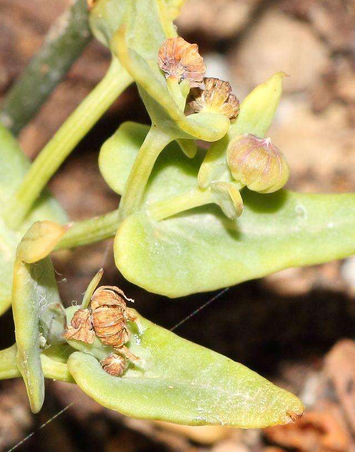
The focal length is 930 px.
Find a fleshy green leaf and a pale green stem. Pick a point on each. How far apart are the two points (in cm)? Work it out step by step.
Fleshy green leaf: at (184, 384), depth ≈ 7.9 cm
Pale green stem: at (66, 142), depth ≈ 9.2 cm
Offset in the image plane ≈ 2.5 cm
Depth offset = 9.2 − 7.9 = 1.3 cm
Straight-line distance = √(offset in the image plane² + depth offset²) = √(2.5² + 1.3²) = 2.8 cm
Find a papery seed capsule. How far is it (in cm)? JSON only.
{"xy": [111, 316], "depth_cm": 7.6}
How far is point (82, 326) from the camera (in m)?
0.076
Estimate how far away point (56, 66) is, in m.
0.113
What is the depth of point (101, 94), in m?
0.092
